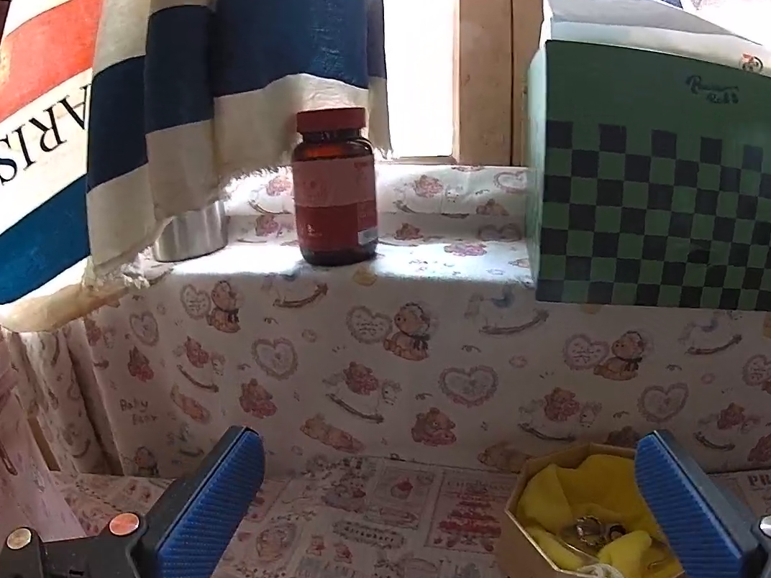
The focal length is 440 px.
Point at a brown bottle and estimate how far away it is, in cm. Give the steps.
Location: (336, 190)
Edge pixels: (293, 190), (375, 184)
Size in pixels = √((375 − 293)² + (190 − 184)²) = 82 px
True size ≈ 5.3 cm
Distance = focal length × true size ÷ size in pixels = 440 × 5.3 ÷ 82 = 28.4 cm
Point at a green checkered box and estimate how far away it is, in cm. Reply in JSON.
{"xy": [680, 211], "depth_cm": 19.7}
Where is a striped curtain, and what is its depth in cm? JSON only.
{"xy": [176, 3], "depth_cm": 15.4}
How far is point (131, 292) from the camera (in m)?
0.289
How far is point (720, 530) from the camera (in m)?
0.062
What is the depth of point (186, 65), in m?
0.176
